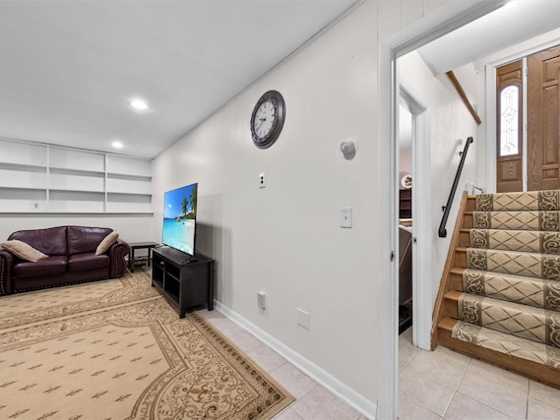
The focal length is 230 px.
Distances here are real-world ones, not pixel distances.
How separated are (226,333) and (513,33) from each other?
132 inches

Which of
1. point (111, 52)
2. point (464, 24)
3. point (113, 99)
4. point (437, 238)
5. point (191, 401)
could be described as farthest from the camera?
point (113, 99)

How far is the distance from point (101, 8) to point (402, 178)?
19.3 feet

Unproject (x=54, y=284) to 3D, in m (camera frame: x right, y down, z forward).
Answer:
(-3.32, 1.10, 3.35)

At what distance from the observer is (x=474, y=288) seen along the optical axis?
2190mm

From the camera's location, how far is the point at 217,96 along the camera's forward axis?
2532 millimetres

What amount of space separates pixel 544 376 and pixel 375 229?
1559mm

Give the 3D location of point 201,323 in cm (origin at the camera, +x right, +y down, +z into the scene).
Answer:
(-80, 115, 235)

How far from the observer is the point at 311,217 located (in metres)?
1.67

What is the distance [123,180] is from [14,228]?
1.89 meters

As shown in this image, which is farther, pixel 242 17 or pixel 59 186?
pixel 59 186

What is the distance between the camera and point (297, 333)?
176 centimetres

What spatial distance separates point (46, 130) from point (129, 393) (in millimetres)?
4118

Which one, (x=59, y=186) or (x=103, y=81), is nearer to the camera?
(x=103, y=81)

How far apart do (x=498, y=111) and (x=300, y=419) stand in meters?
4.97

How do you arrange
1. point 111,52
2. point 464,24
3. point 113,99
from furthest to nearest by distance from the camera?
point 113,99
point 111,52
point 464,24

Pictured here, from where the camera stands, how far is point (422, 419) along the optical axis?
1301mm

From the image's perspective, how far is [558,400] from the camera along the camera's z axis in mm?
1434

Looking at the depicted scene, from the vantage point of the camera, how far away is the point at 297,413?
131 centimetres

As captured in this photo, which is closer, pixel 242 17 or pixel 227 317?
pixel 242 17

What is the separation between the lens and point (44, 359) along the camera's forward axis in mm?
1735

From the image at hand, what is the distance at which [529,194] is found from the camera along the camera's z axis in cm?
274

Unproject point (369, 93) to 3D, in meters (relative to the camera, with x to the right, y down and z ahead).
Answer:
(0.52, -0.67, 1.36)
